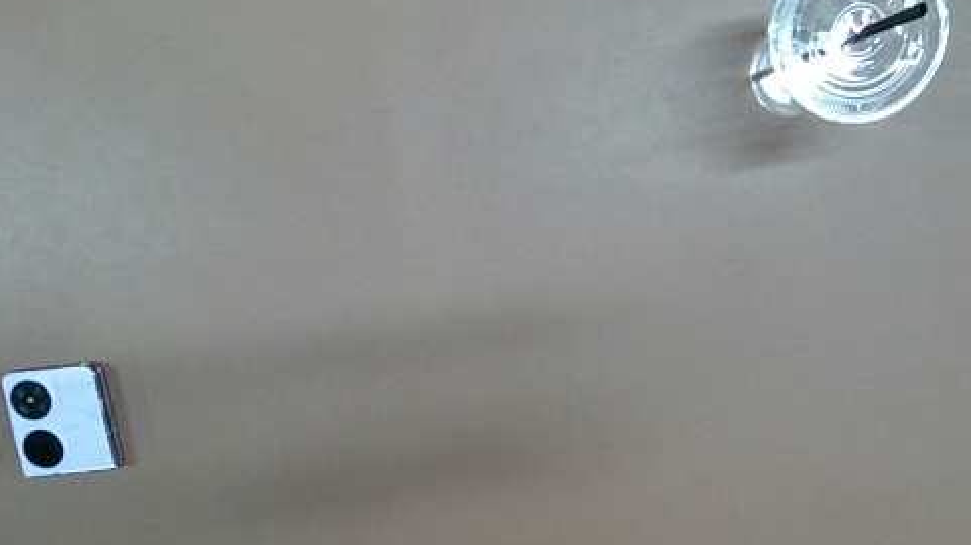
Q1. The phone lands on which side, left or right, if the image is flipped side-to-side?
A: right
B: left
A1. A: right

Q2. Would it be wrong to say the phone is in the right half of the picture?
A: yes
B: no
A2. A: yes

